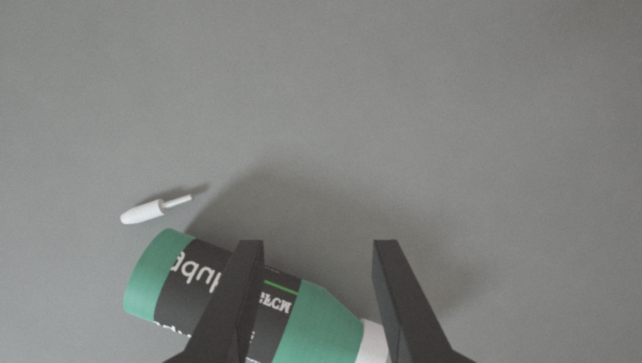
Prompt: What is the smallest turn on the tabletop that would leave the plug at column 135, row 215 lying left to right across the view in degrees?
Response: About 18 degrees

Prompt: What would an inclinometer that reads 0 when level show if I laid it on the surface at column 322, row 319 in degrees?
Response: About 51 degrees

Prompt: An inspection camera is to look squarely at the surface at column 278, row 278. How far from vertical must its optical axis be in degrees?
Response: About 80 degrees

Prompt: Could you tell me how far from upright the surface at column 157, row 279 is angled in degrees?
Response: About 69 degrees

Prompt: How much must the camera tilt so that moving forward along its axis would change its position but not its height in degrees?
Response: About 81 degrees

